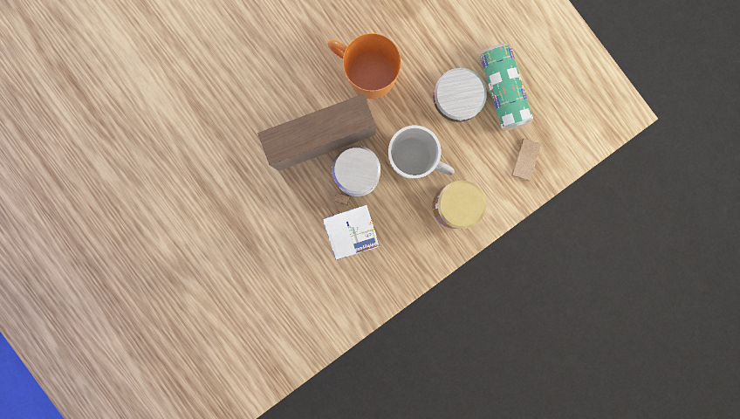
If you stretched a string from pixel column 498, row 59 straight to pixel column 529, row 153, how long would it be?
approximately 6.4 in
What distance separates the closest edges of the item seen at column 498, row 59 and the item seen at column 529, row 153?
approximately 0.8 in
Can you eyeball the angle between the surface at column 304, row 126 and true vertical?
approximately 90°
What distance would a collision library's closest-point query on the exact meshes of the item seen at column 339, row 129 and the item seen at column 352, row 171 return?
approximately 0.5 in
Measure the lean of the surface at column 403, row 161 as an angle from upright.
approximately 90°
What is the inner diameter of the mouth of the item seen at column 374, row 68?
approximately 3.4 in
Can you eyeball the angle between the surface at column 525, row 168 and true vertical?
approximately 90°
